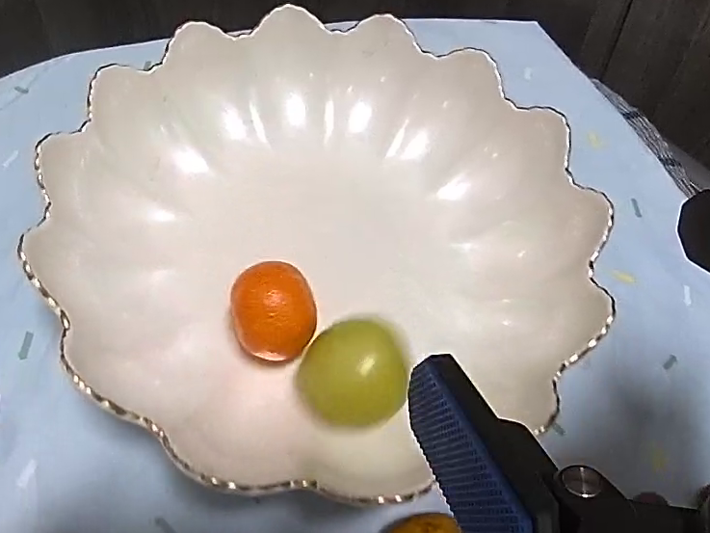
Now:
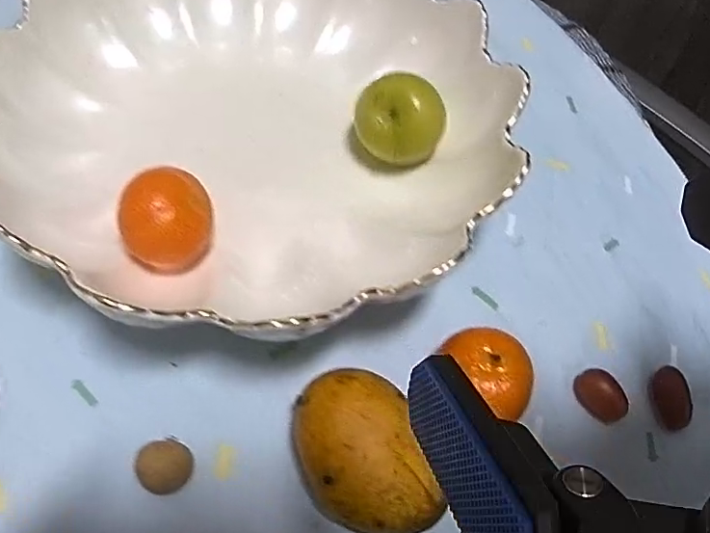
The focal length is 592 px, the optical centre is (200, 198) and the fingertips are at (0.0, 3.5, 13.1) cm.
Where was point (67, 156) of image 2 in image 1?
[139, 274]
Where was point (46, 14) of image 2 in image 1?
[113, 116]
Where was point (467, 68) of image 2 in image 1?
[549, 189]
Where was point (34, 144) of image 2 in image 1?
[103, 262]
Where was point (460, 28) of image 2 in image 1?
[543, 143]
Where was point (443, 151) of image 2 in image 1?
[523, 282]
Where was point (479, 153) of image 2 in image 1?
[561, 289]
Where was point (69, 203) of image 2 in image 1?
[142, 332]
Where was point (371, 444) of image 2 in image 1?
out of view
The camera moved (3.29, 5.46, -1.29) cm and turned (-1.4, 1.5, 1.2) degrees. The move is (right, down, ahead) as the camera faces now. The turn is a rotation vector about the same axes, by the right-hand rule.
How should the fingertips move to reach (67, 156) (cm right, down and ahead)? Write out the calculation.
Match in image 1: (139, 274)
Lens distortion: small
Without the rotation = (139, 274) rotated by (1.4, -1.5, -1.2) degrees = (125, 261)
Disparity in y = 261 - 156 = 105 px
Pixels from centre = 261 - 198 = 63 px
Depth = (focal length * move down - pixels from centre * move ahead) / disparity = (592 * 5.46 - 63 * (-1.29)) / 105 = (3232.32 - (-81.27)) / 105 = 3313.59 / 105 = 31.6 cm
Right of the camera = (x - centre x) * depth / focal length = (67 - 200) * 31.6 / 592 = -7.1 cm
Down from the camera = (y - centre y) * depth / focal length = (156 - 198) * 31.6 / 592 = -2.2 cm
Offset = (right, down, depth) - fingertips = (-7.1, -2.2, 31.6) - (0.0, 3.5, 13.1) = (-7.1, -5.7, 18.5) cm
Is that point where the fingertips would close? no
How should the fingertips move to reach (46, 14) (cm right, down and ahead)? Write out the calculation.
Match in image 1: (113, 116)
Lens distortion: too large to triangulate
Depth by eye ~ 32.9 cm
Right of the camera ~ -9.1 cm
Down from the camera ~ -10.9 cm
Offset = (right, down, depth) - fingertips = (-9.1, -10.9, 32.9) - (0.0, 3.5, 13.1) = (-9.1, -14.4, 19.8) cm
Is that point where the fingertips would close? no
